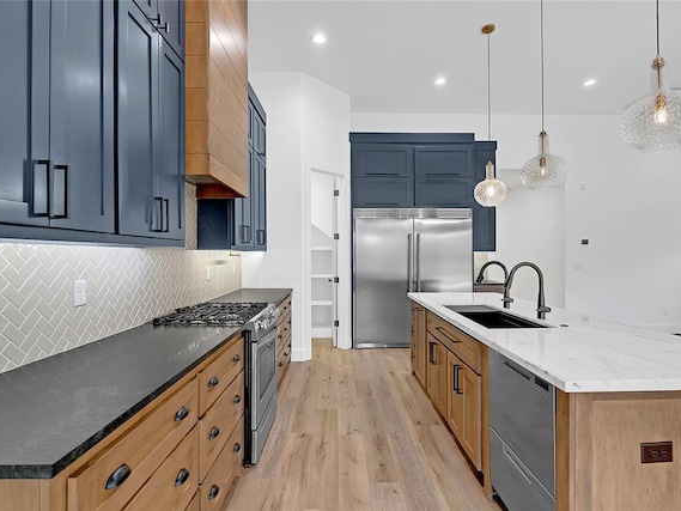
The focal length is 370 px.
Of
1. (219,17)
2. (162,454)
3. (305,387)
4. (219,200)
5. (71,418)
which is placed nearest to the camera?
(71,418)

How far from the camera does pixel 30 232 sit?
0.99m

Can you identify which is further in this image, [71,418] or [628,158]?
[628,158]

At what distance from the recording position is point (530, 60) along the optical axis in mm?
4158

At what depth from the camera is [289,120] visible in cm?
456

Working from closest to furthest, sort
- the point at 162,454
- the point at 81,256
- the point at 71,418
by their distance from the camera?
the point at 71,418
the point at 162,454
the point at 81,256

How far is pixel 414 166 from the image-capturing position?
536 cm

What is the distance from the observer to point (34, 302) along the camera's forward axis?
1.41m

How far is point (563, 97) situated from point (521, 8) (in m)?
2.42

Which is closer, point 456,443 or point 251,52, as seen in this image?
point 456,443

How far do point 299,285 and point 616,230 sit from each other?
509 cm

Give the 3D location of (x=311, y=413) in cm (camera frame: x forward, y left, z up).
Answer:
(307, 24, -131)

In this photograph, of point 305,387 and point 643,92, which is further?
point 643,92

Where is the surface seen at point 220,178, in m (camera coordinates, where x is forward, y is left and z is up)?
(2.21, 0.71, 0.45)

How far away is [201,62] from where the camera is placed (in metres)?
2.04

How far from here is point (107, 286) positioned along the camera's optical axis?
72.5 inches

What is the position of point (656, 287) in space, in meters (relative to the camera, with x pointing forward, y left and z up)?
(5.80, -5.04, -0.52)

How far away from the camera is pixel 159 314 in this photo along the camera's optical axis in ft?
7.80

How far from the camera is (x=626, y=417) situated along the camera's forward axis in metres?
1.25

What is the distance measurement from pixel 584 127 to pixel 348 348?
200 inches

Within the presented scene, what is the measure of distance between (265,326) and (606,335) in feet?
6.26

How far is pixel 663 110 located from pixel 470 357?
179cm

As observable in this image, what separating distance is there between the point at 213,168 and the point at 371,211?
131 inches
